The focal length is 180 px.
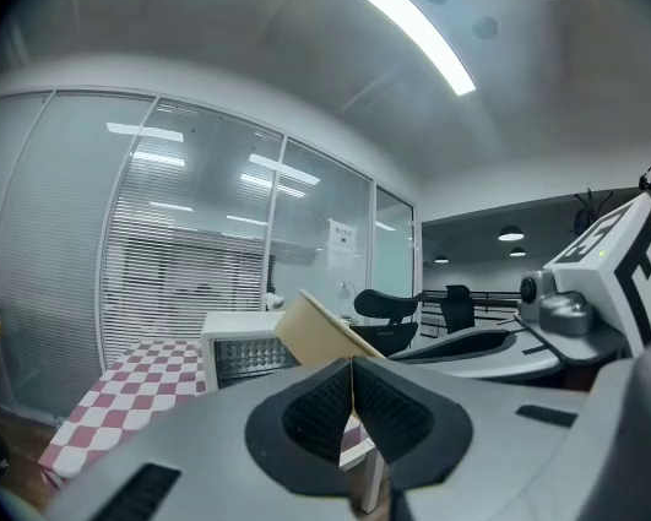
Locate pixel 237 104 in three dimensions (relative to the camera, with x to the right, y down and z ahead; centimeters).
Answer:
(-74.6, -125.4, 118.6)

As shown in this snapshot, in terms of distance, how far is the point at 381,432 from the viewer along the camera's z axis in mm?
70

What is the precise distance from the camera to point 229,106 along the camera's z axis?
1.155 metres

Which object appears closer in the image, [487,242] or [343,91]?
[343,91]

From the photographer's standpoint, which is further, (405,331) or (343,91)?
(343,91)

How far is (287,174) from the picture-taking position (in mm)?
1414

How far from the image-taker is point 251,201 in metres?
1.257

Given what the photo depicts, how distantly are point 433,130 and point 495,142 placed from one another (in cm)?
83.5

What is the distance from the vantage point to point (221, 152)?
3.749 ft

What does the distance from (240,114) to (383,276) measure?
2040 millimetres

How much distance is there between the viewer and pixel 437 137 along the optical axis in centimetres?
197.5

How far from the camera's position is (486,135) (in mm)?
1573

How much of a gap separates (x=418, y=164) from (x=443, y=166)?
0.448m

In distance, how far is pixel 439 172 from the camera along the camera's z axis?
221.8 cm

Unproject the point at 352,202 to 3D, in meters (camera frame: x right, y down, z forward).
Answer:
(0.262, -0.576, 1.780)

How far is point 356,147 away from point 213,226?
1.636 m

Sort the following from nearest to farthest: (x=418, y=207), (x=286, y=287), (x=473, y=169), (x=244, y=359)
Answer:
(x=244, y=359) → (x=286, y=287) → (x=473, y=169) → (x=418, y=207)

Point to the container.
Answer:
(320, 330)
